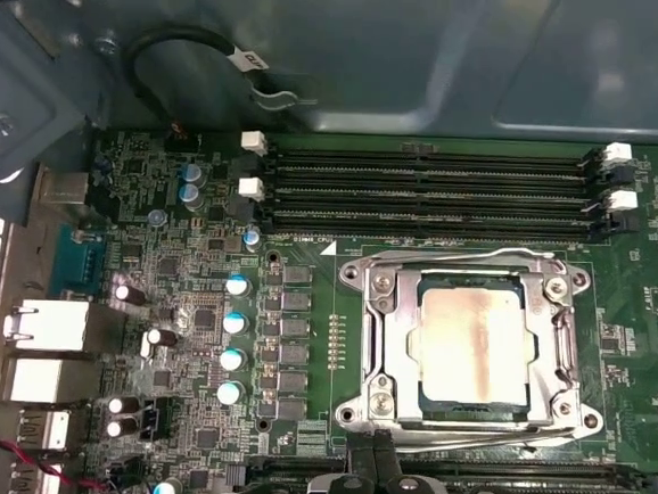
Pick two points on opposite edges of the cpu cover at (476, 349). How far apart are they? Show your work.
Real size ≈ 8.3 cm
Edges: (363, 353), (576, 347)
Size in pixels = sqrt((576 - 363)^2 + (353 - 347)^2) = 213 px
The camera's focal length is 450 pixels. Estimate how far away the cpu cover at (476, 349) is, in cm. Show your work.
Depth = focal length * real size / size in pixels = 450 * 8.3 / 213 = 17.5 cm
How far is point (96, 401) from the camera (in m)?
0.173
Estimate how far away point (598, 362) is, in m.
0.179
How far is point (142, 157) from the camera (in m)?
0.195
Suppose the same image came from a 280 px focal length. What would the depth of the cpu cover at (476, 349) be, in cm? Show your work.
Depth = focal length * real size / size in pixels = 280 * 8.3 / 213 = 10.9 cm
